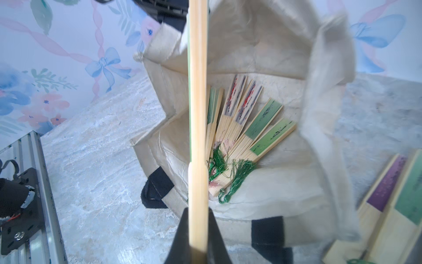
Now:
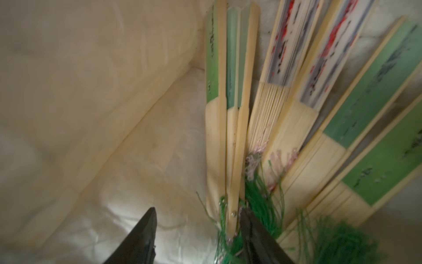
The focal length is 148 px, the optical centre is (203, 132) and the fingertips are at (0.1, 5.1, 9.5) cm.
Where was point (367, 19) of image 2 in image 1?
[258, 97]
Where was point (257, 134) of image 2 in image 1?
[219, 133]
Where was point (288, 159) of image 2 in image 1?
[231, 143]
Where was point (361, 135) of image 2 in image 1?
[258, 135]
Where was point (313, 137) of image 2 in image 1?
[240, 135]
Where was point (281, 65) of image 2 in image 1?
[229, 109]
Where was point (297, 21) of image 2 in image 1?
[234, 95]
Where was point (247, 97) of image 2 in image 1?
[216, 119]
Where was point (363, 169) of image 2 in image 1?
[257, 145]
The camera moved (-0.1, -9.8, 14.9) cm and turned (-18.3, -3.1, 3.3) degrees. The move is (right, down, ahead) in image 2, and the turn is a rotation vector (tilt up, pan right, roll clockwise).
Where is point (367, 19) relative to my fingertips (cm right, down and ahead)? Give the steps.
Match in image 1: (258, 97)
Lens distortion: small
Corrected for the turn = (258, 97) rotated by (18.3, 3.1, -3.3) degrees = (272, 35)
Parallax in x = 272 − 367 = -95 px
Pixels from centre = 272 − 203 = 69 px
Depth = (focal length × move right − pixels from centre × move ahead) / parallax = (148 × (-0.1) − 69 × 14.9) / (-95) = (-14.8 − 1028.1) / (-95) = -1042.9 / (-95) = 11.0 cm
Right of the camera ≈ 12.2 cm
Down from the camera ≈ -7.8 cm
Offset = (right, down, depth) − fingertips = (12.2, -7.8, 11.0) − (0.1, 5.1, 9.5) = (12.1, -12.9, 1.5) cm
Between the fingers? no
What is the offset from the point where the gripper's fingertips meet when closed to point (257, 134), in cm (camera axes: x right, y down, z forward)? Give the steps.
Match in image 1: (219, 133)
Lens distortion: small
Corrected for the turn = (219, 133) rotated by (18.3, 3.1, -3.3) degrees = (227, 83)
Parallax in y = 83 − 134 = -51 px
Pixels from centre = 83 − 132 = -49 px
Depth = (focal length × move down − pixels from centre × move ahead) / parallax = (148 × (-9.8) − (-49) × 14.9) / (-51) = (-1450.4 − (-730.1)) / (-51) = -720.3 / (-51) = 14.1 cm
Right of the camera = (x − centre x) × depth / focal length = (257 − 203) × 14.1 / 148 = 5.1 cm
Down from the camera = (y − centre y) × depth / focal length = (134 − 132) × 14.1 / 148 = 0.2 cm
Offset = (right, down, depth) − fingertips = (5.1, 0.2, 14.1) − (0.1, 5.1, 9.5) = (5.0, -4.9, 4.6) cm
Between the fingers? no
